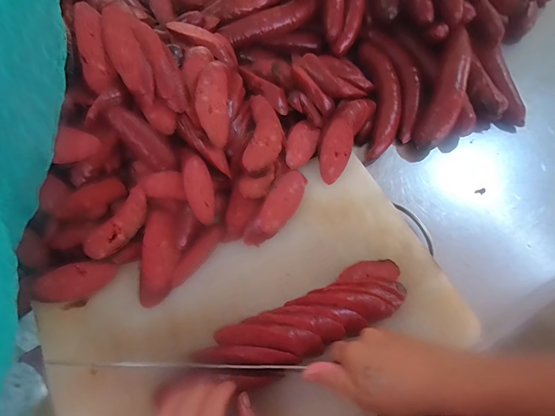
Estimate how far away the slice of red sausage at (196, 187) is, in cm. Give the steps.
Edges: (189, 149), (207, 225)
Actual size ≈ 9.0 cm
Size in the image = √((207 − 189)² + (225 − 149)²) = 78 px
Focal length ≈ 320 px
Distance from the camera = focal length × actual size / size in the image = 320 × 9.0 / 78 = 36.9 cm
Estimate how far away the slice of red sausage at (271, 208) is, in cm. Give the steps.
Edges: (300, 172), (254, 245)
Actual size ≈ 10.9 cm
Size in the image = √((300 − 254)² + (245 − 172)²) = 86 px
Distance from the camera = focal length × actual size / size in the image = 320 × 10.9 / 86 = 40.6 cm
